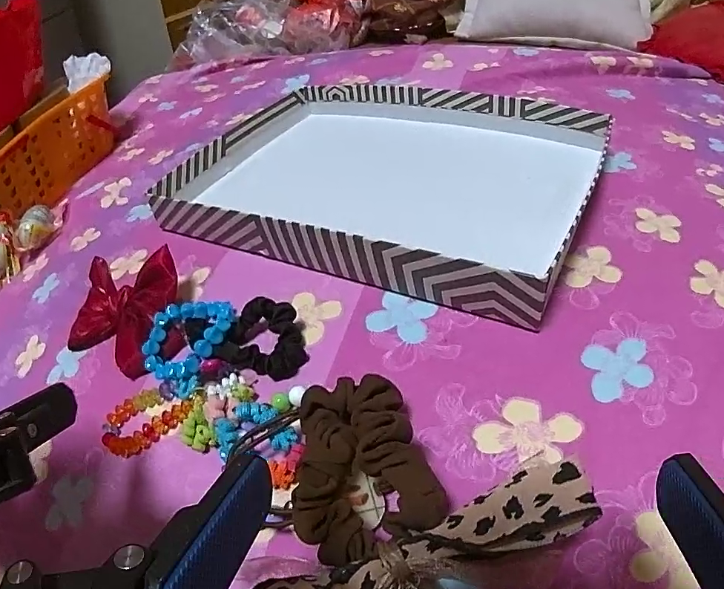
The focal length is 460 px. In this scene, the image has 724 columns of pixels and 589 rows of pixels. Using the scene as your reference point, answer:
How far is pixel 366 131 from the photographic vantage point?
426 millimetres

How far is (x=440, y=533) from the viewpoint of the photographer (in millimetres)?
136

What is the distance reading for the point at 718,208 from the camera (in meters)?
0.268

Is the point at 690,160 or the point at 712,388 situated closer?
the point at 712,388

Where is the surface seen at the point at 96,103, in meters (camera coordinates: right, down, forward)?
(-0.403, -0.278, 0.549)

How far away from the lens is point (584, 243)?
263 mm

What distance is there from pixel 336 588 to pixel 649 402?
0.513ft

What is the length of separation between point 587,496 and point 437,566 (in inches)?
2.28

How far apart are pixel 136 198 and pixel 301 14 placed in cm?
68.1

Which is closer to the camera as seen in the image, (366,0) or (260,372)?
(260,372)

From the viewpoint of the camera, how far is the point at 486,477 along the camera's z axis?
0.170 m

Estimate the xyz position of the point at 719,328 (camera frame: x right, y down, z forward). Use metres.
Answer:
(0.192, 0.016, 0.193)

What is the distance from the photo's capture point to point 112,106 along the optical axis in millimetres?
1562

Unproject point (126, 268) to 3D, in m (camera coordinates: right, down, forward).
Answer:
(-0.199, -0.024, 0.348)

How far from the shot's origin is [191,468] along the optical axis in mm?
202

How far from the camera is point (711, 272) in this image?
0.224m

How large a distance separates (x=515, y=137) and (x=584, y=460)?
0.303 metres

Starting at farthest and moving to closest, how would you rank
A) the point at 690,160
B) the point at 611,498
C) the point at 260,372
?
the point at 690,160, the point at 260,372, the point at 611,498

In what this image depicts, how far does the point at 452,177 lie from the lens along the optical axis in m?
0.340

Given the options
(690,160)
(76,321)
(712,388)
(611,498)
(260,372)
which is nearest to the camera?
(611,498)

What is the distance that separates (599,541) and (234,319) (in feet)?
0.696

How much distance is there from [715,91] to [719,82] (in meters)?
0.067

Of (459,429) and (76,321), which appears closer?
(459,429)
